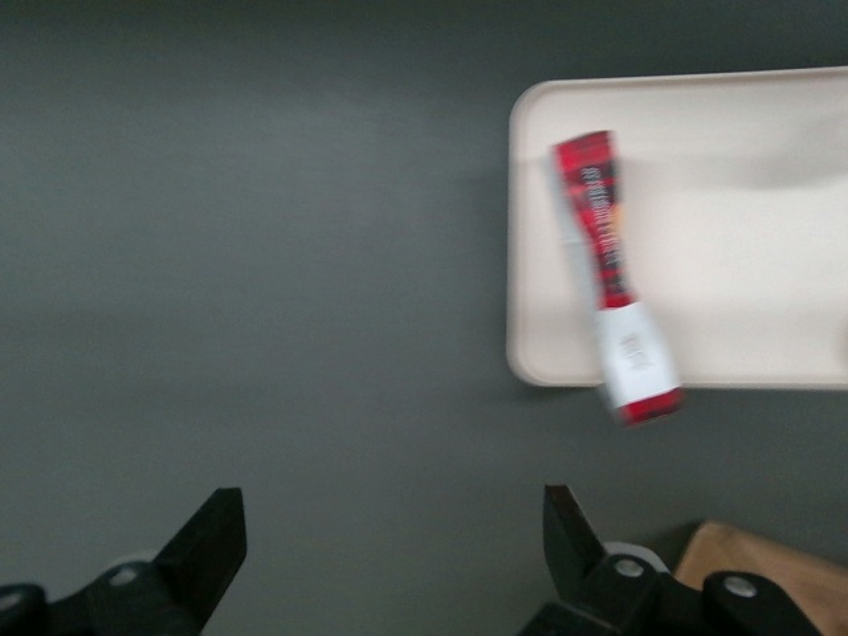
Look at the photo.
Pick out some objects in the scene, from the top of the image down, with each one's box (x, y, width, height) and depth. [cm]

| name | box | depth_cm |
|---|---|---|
| white tray | [507, 68, 341, 322] | 43.5 |
| red and white packet | [553, 131, 129, 296] | 47.1 |
| brown wooden block | [674, 521, 174, 115] | 46.3 |

